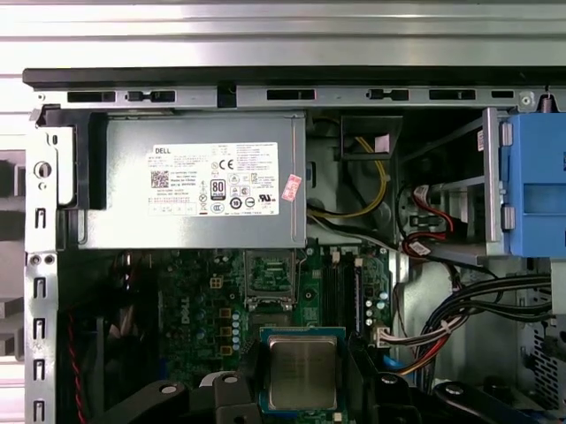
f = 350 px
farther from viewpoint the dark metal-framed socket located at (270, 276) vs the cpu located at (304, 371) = the dark metal-framed socket
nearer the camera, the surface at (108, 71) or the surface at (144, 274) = the surface at (108, 71)
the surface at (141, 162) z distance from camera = 8.0 inches
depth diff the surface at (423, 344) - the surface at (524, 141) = 4.0 inches
